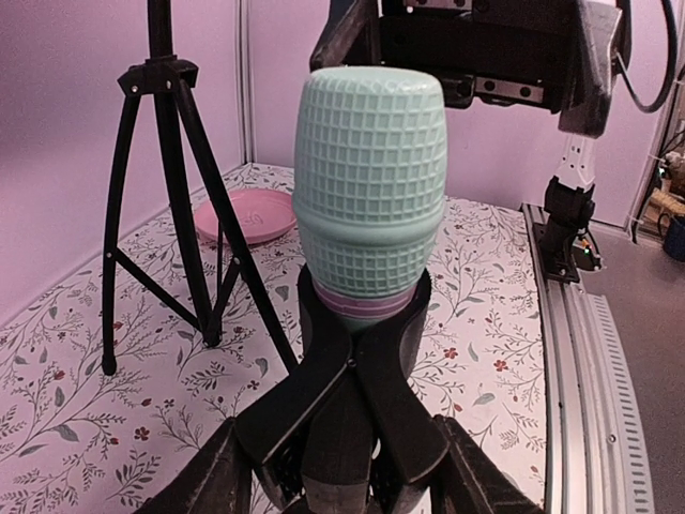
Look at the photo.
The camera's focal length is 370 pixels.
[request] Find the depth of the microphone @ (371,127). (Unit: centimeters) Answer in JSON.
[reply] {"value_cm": 7.8}
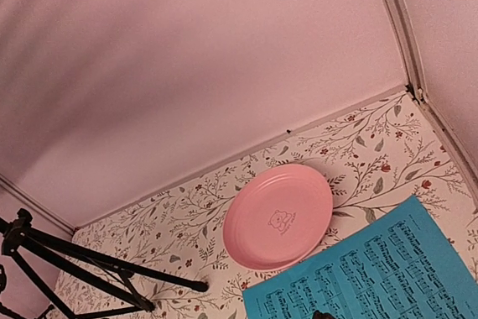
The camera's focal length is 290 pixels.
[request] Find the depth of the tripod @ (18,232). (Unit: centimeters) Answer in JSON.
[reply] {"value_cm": 33.6}
